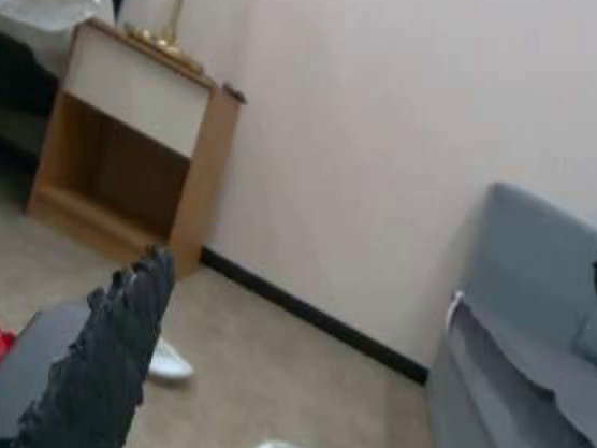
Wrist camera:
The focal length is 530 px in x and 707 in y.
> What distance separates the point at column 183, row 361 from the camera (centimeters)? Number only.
102.6
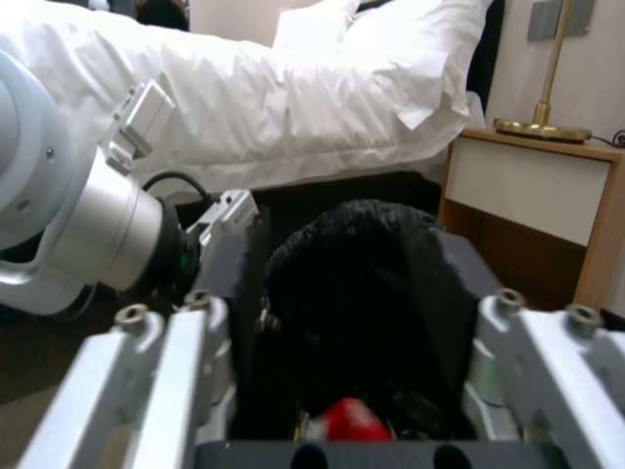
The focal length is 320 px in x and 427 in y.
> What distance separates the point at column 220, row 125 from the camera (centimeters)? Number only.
58.1
